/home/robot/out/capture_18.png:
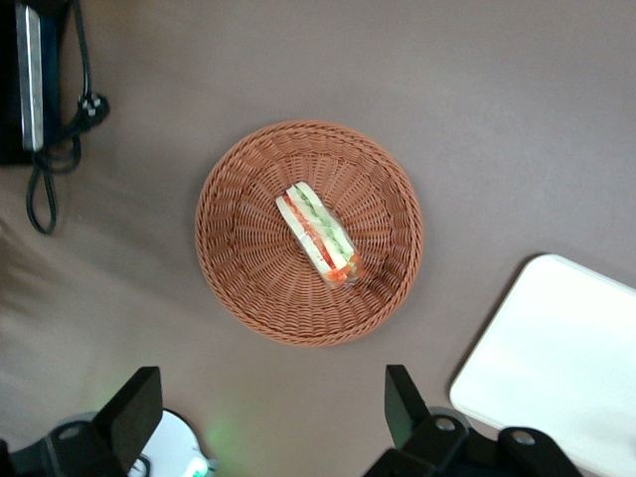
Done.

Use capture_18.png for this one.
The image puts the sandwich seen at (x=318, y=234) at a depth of 44.2 centimeters.
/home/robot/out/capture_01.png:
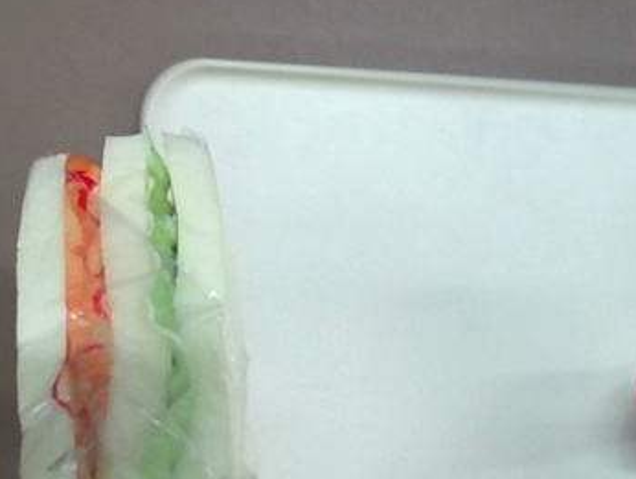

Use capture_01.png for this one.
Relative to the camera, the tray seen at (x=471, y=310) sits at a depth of 42.5 centimeters.
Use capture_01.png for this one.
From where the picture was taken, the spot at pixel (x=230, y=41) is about 40.3 centimeters away.
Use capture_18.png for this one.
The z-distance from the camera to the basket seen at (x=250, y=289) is 54.9 centimeters.
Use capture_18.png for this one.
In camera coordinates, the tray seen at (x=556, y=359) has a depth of 54.5 centimeters.
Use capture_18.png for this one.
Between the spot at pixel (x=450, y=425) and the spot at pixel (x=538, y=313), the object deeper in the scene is the spot at pixel (x=538, y=313).
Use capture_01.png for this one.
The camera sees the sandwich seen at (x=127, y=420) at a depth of 11.5 centimeters.
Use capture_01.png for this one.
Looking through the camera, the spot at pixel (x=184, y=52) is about 39.9 centimeters away.
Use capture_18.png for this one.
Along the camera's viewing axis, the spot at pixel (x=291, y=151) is 50.4 centimeters out.
